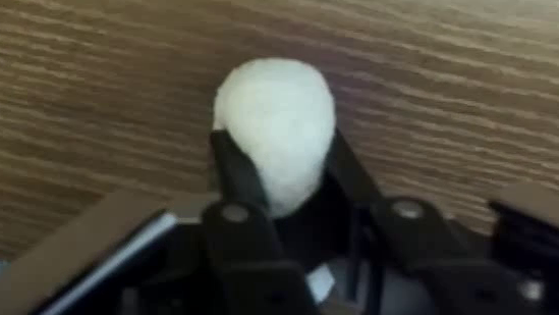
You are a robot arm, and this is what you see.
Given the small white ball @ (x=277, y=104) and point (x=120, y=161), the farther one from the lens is point (x=120, y=161).
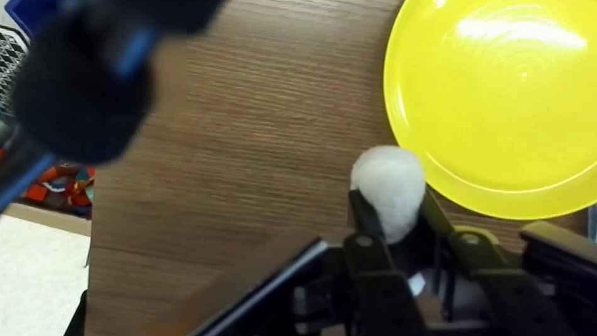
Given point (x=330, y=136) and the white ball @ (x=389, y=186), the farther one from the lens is point (x=330, y=136).
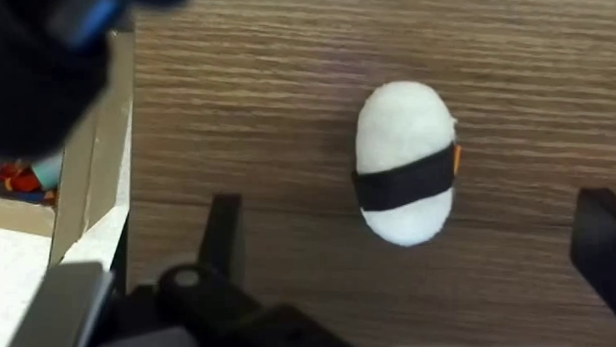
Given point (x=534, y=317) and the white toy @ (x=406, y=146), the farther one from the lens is point (x=534, y=317).
